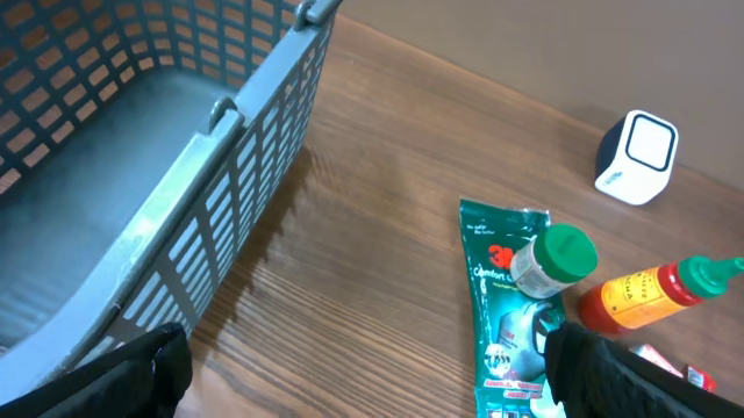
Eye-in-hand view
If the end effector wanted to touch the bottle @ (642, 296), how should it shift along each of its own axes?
29.1 cm to the right, then 19.1 cm down, then 25.2 cm forward

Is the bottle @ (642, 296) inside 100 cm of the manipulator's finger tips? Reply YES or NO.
YES

